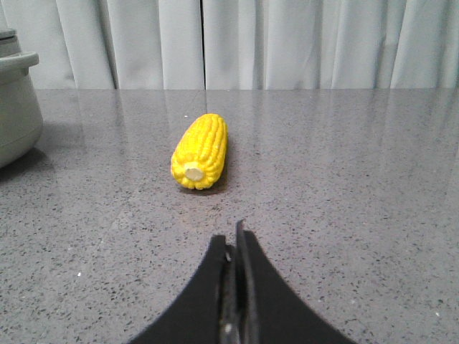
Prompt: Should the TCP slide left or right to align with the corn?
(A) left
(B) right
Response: A

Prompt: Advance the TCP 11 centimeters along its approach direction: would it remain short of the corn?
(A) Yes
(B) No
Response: A

